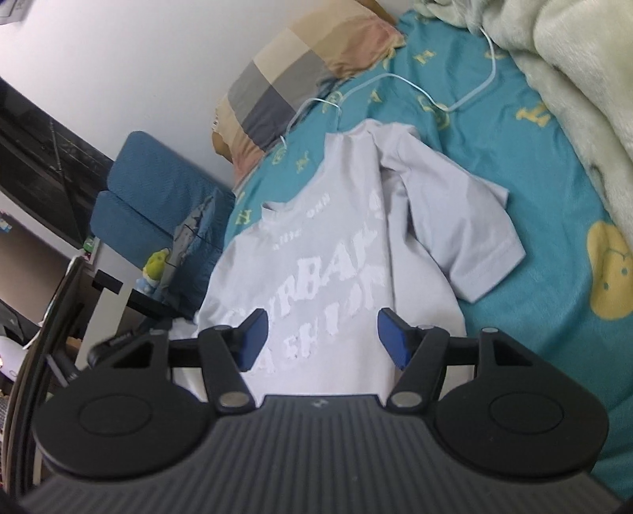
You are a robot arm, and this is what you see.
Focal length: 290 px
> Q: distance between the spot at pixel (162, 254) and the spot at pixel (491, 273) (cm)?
roughly 130.4 centimeters
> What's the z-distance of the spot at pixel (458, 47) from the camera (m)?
roughly 0.395 meters
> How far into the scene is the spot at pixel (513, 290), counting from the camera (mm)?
roughly 183 millimeters
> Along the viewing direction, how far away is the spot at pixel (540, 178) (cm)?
roughly 21.0 centimeters
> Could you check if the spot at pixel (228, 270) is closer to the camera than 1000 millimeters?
yes
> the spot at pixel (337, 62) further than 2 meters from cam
no
